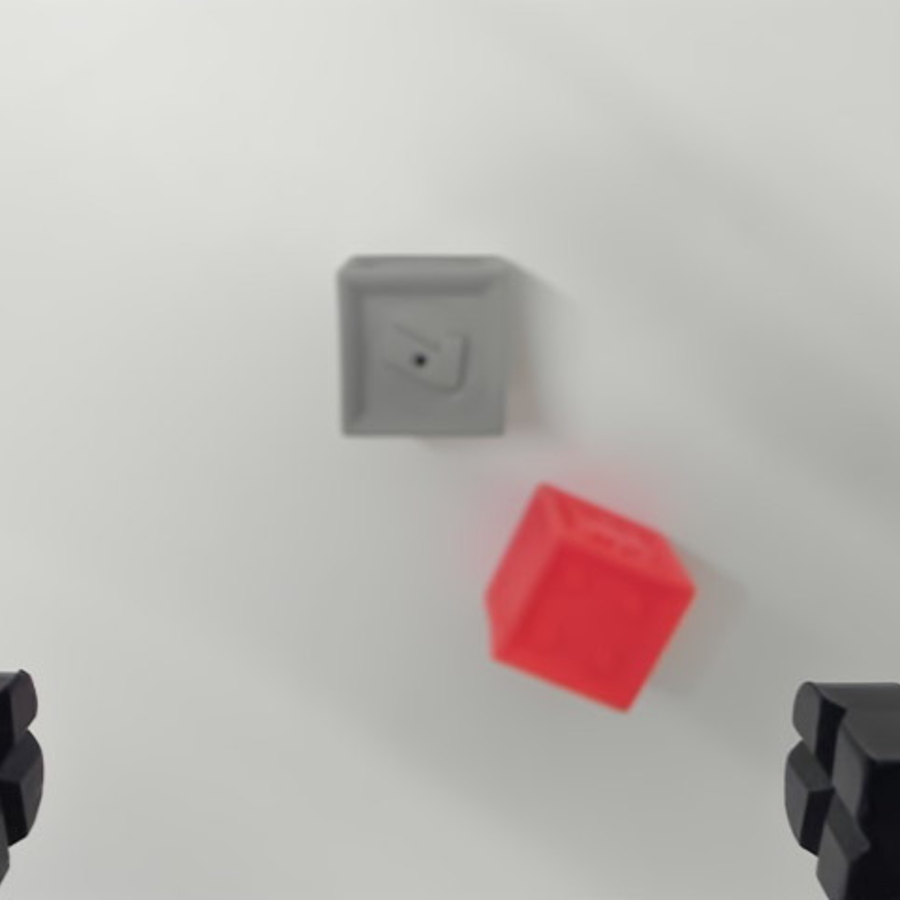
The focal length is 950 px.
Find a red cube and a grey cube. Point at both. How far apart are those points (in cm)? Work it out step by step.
Red cube: at (591, 591), depth ≈ 32.9 cm
Grey cube: at (424, 317), depth ≈ 30.4 cm
Offset in the image plane ≈ 10.8 cm
Depth offset = 32.9 - 30.4 = 2.5 cm
Distance = sqrt(offset in the image plane^2 + depth offset^2) = sqrt(10.8^2 + 2.5^2) = 11.1 cm
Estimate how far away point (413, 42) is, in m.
0.33
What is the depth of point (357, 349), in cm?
30.6
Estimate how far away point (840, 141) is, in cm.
34.0
